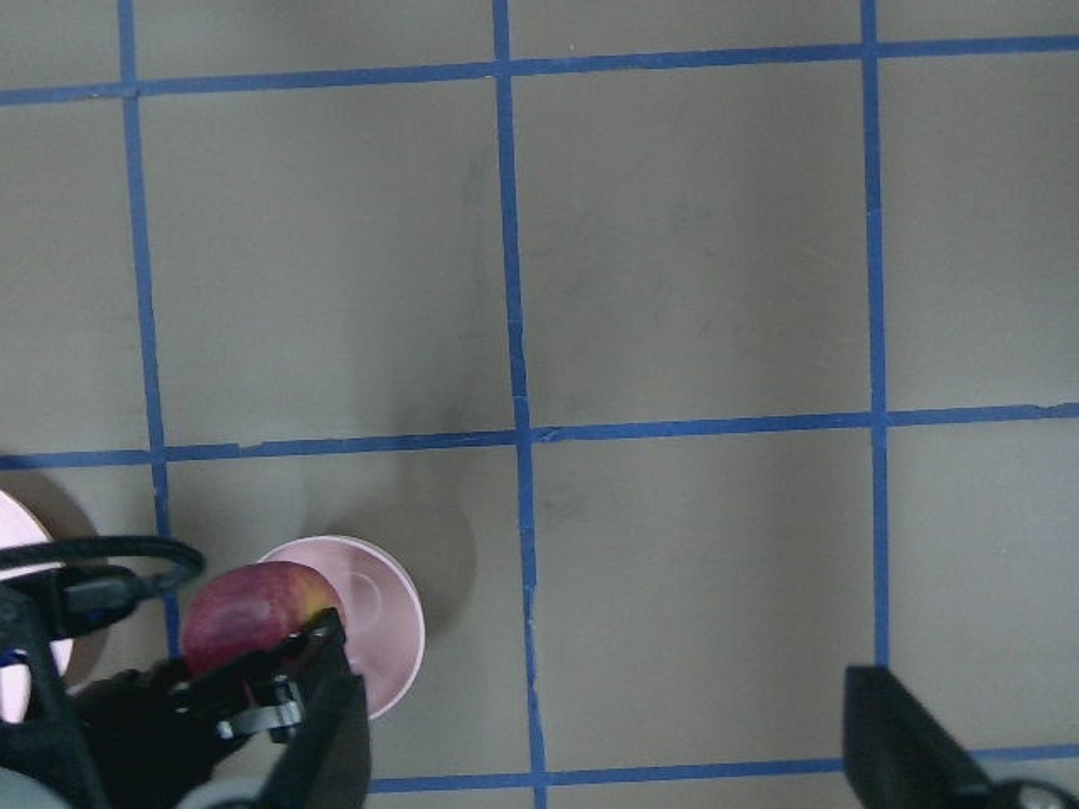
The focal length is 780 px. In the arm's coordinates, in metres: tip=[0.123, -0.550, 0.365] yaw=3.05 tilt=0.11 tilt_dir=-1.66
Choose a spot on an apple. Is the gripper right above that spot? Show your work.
Apple: at (245, 610)
Going straight down, the gripper lands at: (567, 496)
Error right in the image ~ -0.166 m
Error up in the image ~ -0.040 m
Image right, in the arm's axes = (cos(yaw), sin(yaw)) = (cos(3.05), sin(3.05)) = (-0.996, 0.091)
Image up, in the arm's axes = (-sin(yaw), cos(yaw)) = (-0.091, -0.996)
Move = error right * image right + error up * image up = -0.166 * (-0.996, 0.091) + (-0.040) * (-0.091, -0.996) = (0.169, 0.025) m
Goal = tip + move = (0.123, -0.550) + (0.169, 0.025) = (0.292, -0.525) m
Length of the move = sqrt(0.169**2 + 0.025**2) = 0.171 m
Lined up (within 0.02 m)? 0.171 >= 0.02, so no
